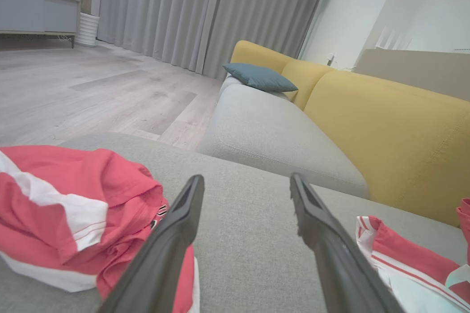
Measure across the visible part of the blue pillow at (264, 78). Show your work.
Real span ≈ 64.9 cm
Endpoints: (223, 65), (297, 90)
Span in the image = √((297 - 223)² + (90 - 65)²) = 78 px
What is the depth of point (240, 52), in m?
2.64
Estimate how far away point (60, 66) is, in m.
1.69
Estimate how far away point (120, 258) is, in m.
0.18
